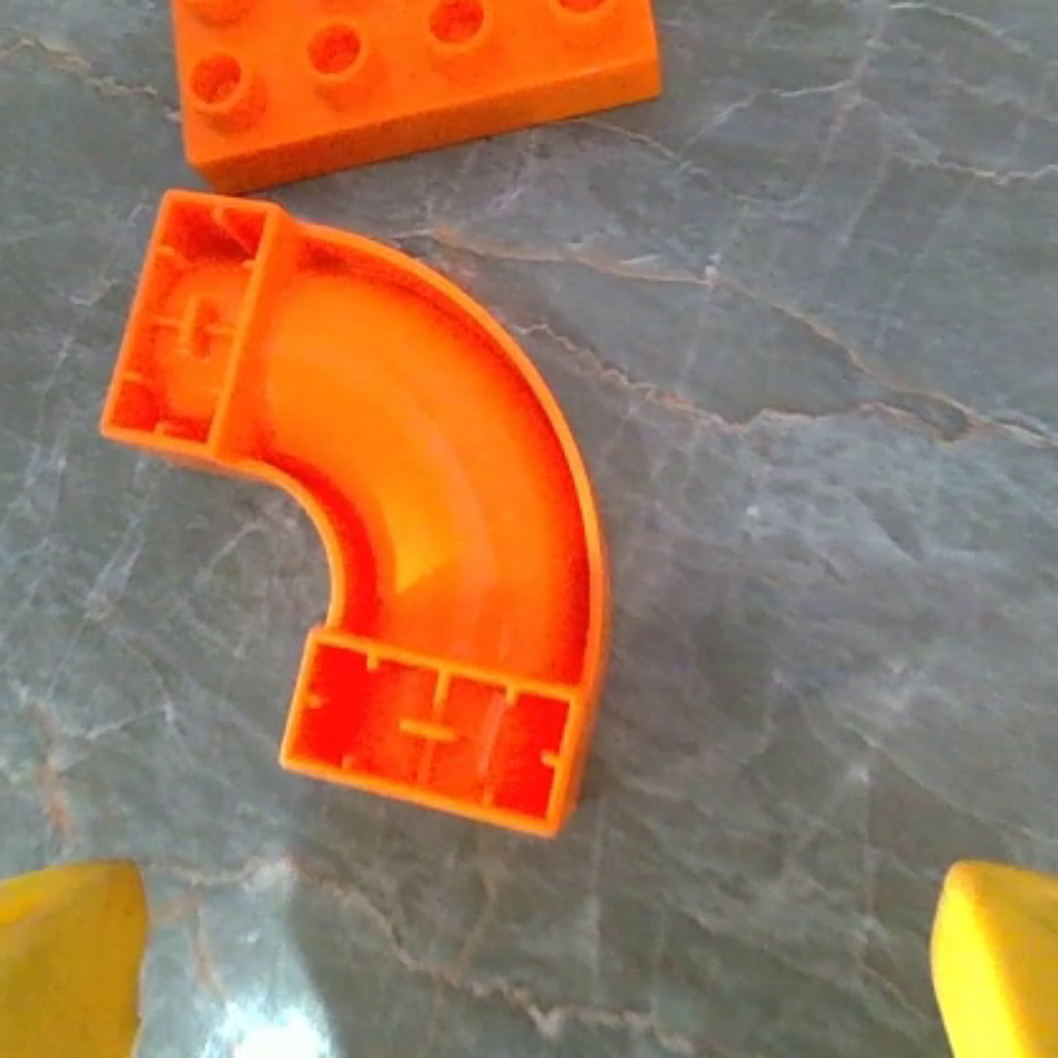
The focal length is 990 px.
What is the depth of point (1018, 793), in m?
0.113
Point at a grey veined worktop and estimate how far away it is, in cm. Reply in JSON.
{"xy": [985, 320], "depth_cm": 12.1}
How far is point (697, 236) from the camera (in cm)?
12.9
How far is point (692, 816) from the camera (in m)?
0.119
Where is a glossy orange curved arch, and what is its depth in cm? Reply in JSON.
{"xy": [479, 510], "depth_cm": 11.6}
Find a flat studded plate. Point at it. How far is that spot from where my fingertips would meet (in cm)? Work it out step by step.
Where the fingertips would meet: at (543, 910), depth ≈ 9.3 cm
Flat studded plate: at (416, 29), depth ≈ 12.8 cm
Ahead = object depth − fingertip depth = 12.8 − 9.3 = 3.5 cm
Right of the fingertips ≈ -1.6 cm
Down from the fingertips ≈ -10.2 cm
Distance = √(ahead² + right² + down²) = √(3.5² + (-1.6)² + (-10.2)²) = 10.9 cm
